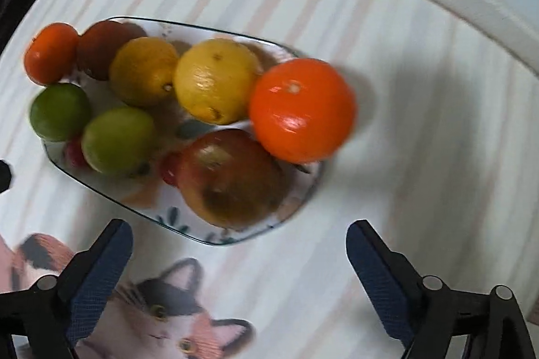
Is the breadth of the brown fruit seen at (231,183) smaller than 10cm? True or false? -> True.
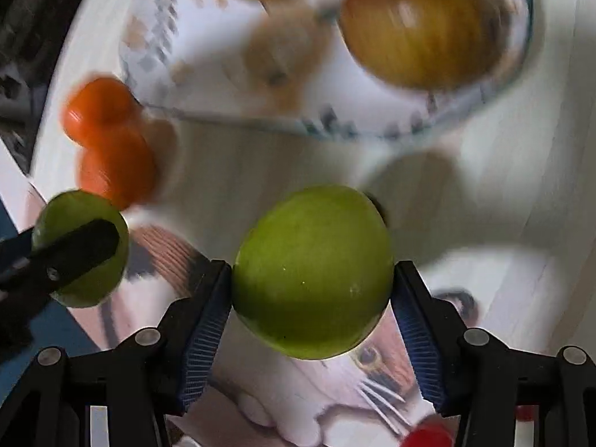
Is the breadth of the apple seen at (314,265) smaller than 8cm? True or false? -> True.
